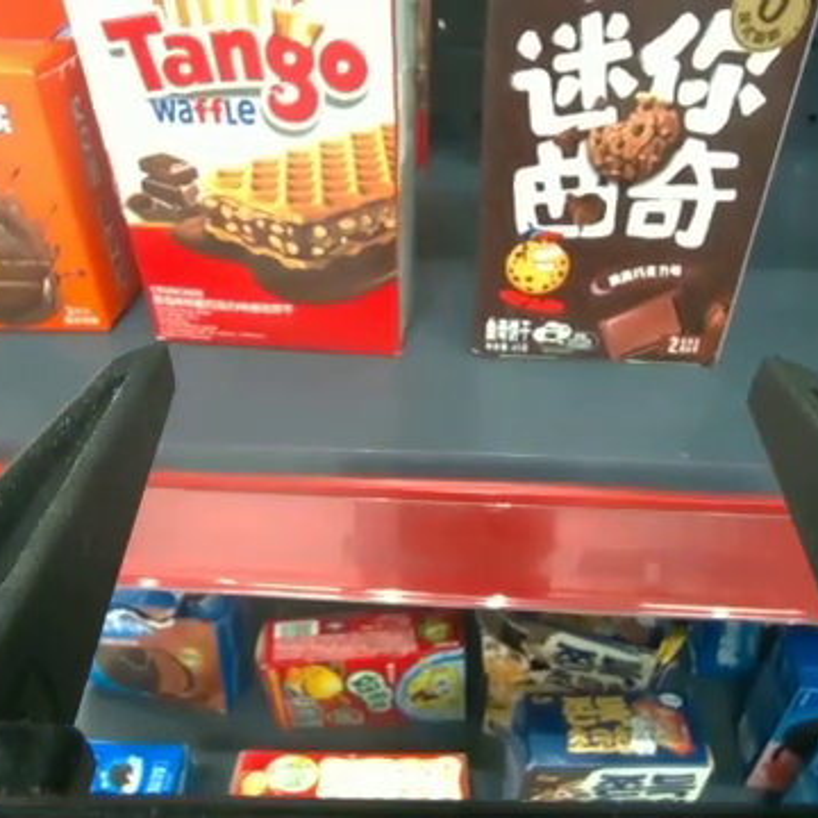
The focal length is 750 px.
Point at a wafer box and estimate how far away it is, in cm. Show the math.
Pixel: (253, 92)
Edges: (117, 177), (407, 177)
Size in the image = 407 - 117 = 290 px
Actual size ≈ 9.0 cm
Depth = focal length × actual size / size in the image = 750 × 9.0 / 290 = 23.3 cm
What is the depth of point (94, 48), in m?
0.209
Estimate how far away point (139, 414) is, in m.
0.112
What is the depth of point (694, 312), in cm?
25.1
